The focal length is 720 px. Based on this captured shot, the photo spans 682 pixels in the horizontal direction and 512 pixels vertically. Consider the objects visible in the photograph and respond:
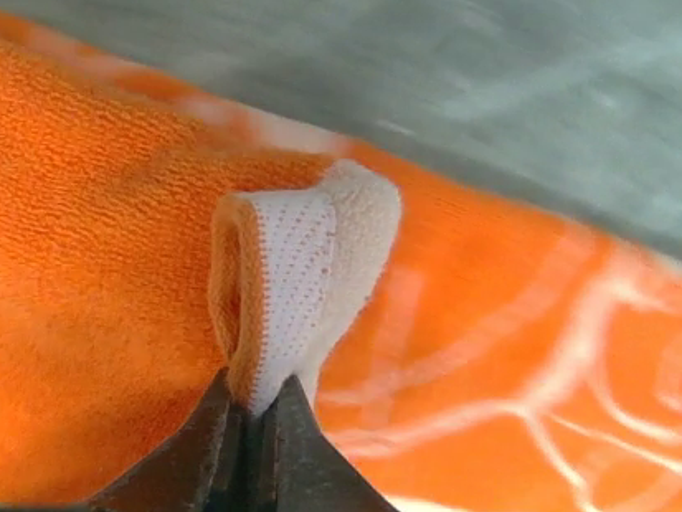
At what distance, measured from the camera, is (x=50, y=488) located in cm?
22.7

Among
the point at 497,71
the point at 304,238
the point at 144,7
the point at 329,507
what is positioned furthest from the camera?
the point at 497,71

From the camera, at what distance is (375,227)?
0.150m

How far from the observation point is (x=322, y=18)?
0.193 m

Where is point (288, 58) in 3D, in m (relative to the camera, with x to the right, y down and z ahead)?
(-0.015, -0.053, 0.196)

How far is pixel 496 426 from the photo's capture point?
0.270 m

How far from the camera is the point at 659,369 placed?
271 mm

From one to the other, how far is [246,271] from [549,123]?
12.7cm

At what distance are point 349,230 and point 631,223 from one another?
140mm

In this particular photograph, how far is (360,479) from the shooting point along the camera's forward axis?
0.086 meters

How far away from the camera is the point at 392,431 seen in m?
0.260

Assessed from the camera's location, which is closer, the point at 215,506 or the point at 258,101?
the point at 215,506

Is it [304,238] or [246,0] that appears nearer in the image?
[304,238]

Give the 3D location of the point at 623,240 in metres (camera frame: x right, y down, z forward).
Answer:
(0.095, -0.005, 0.247)

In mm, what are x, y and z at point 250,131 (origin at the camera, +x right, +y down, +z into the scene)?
(-26, -34, 200)

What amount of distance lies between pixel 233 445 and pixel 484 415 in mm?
184

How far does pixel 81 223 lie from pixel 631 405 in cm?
21.0

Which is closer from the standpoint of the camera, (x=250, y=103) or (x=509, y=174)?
(x=250, y=103)

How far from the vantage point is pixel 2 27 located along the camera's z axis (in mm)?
176

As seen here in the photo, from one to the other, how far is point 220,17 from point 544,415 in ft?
0.599

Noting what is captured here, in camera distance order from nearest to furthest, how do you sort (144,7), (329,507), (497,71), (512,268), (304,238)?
(329,507), (304,238), (144,7), (497,71), (512,268)

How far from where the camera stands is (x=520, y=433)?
0.273m
